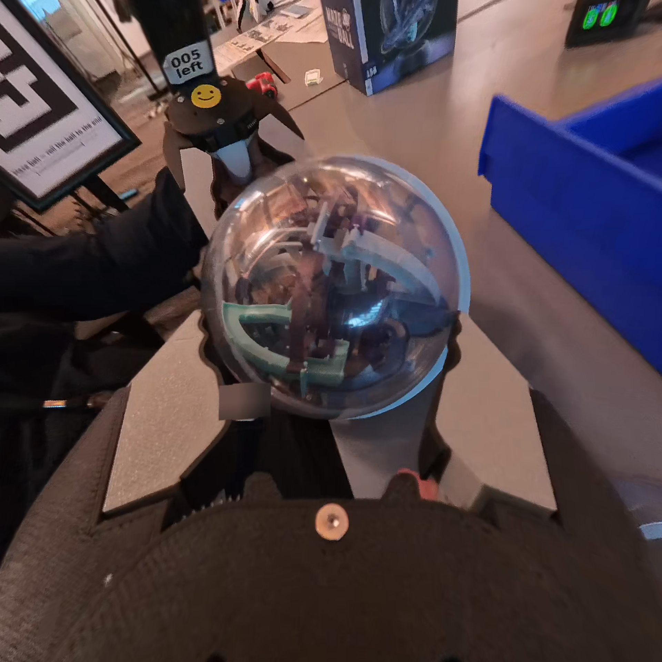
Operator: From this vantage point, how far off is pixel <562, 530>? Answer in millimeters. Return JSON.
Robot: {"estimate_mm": 52}
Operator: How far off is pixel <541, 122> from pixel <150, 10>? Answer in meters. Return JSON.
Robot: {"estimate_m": 0.26}
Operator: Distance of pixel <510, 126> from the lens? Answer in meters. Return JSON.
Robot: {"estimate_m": 0.21}
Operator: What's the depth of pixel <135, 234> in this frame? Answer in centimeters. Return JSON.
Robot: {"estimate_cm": 39}
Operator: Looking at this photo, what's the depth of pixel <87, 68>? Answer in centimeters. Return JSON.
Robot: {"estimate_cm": 479}
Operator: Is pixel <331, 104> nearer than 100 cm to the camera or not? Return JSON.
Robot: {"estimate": true}
